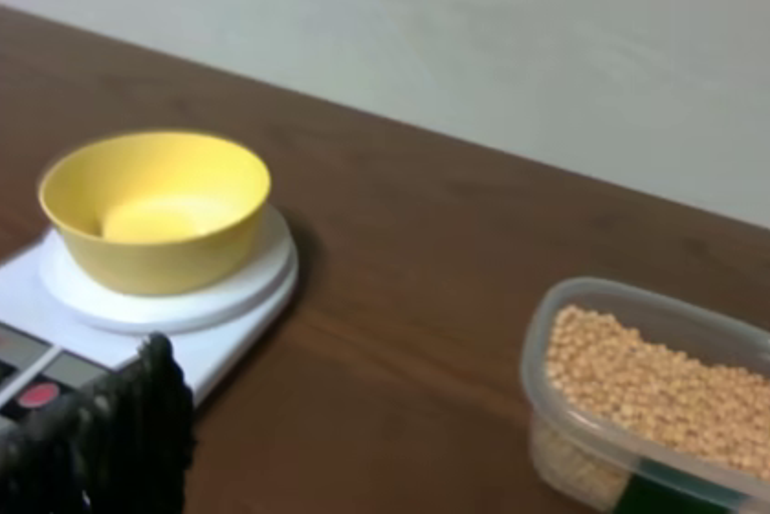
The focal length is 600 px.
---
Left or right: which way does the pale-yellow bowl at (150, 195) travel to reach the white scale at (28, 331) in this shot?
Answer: Left
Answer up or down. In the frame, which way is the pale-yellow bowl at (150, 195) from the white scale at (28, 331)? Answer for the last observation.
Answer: Up
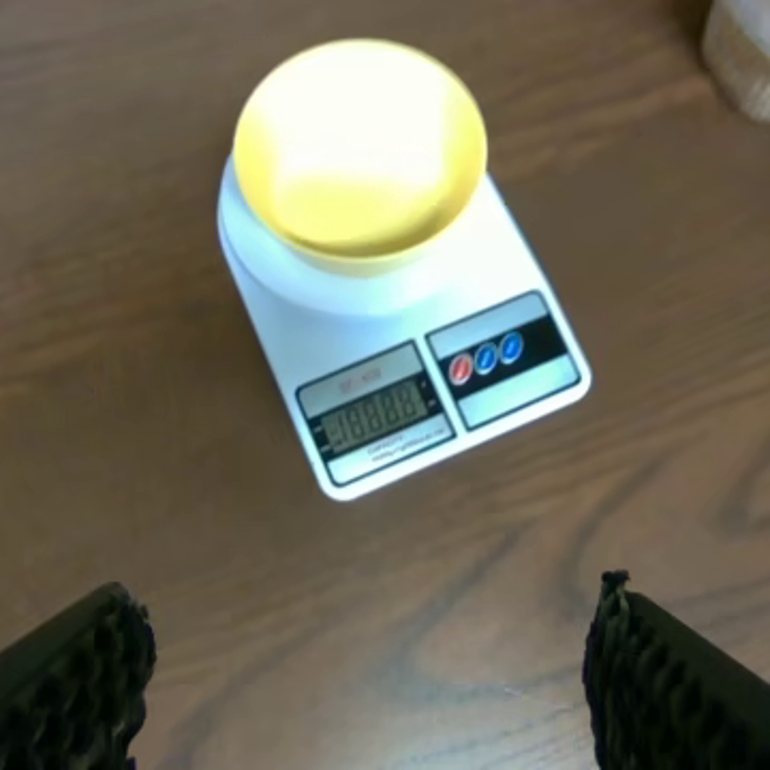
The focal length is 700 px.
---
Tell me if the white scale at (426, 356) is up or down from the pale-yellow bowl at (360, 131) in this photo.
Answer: Down
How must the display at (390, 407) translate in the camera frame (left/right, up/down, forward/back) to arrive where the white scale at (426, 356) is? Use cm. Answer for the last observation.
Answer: 1.9 centimetres to the right / 2.6 centimetres up / 0.6 centimetres forward
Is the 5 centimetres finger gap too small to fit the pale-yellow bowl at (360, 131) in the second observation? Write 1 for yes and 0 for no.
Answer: 1
